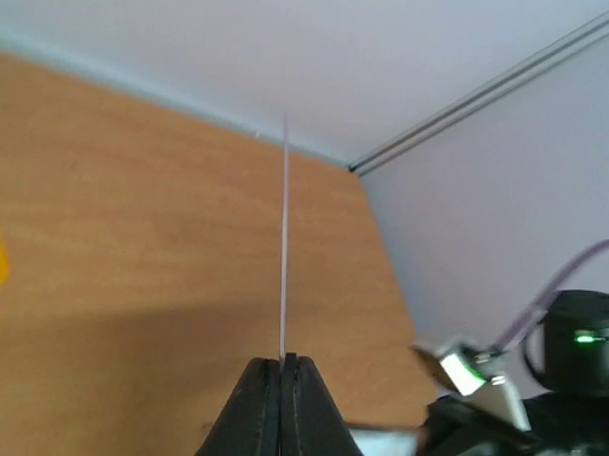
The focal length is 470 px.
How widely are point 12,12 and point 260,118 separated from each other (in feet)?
1.204

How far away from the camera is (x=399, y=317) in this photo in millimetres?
835

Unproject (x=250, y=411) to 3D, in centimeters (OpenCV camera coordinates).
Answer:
(-0.8, 2.7, 7.1)

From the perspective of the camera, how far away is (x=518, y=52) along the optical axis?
0.770 metres

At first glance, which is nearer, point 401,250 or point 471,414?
point 471,414

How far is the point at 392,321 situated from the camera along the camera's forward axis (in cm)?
80.8

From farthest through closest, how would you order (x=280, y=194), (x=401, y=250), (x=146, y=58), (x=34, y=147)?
(x=401, y=250), (x=280, y=194), (x=146, y=58), (x=34, y=147)

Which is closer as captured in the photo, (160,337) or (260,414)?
(260,414)

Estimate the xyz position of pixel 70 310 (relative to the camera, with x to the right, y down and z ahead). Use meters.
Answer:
(-0.192, 0.068, 0.378)

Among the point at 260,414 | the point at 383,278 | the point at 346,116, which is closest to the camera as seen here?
the point at 260,414

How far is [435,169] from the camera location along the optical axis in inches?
35.40

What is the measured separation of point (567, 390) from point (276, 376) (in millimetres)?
338

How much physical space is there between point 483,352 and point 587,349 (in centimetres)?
7.6

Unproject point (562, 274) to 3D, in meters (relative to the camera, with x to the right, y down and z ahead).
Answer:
(0.402, 0.072, 0.762)

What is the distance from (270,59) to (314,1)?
0.099 meters

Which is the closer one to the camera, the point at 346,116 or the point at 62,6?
the point at 62,6

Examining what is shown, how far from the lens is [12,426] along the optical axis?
12.30 inches

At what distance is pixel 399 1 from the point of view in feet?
1.881

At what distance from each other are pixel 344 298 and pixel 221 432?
66.4 centimetres

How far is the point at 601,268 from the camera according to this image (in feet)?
2.411

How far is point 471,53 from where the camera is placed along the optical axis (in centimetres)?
73.2

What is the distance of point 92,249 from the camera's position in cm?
41.7

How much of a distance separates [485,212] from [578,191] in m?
0.143
